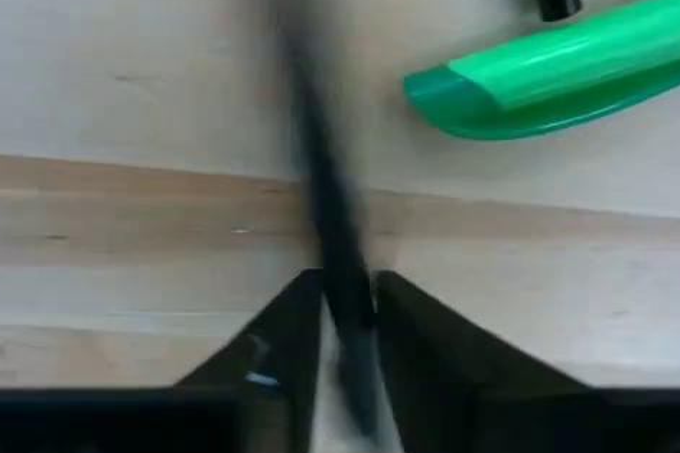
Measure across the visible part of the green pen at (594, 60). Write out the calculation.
Physical size ≈ 1.6 cm
Opposite edges: (582, 22), (611, 113)
Size in the image = √((611 - 582)² + (113 - 22)²) = 96 px
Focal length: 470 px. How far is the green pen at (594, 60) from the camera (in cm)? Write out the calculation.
Depth = focal length × physical size / size in the image = 470 × 1.6 / 96 = 7.8 cm
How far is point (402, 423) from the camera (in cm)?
8.3
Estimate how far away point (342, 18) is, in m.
0.076
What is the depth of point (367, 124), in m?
0.084
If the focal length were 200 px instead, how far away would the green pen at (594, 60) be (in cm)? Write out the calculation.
Depth = focal length × physical size / size in the image = 200 × 1.6 / 96 = 3.3 cm
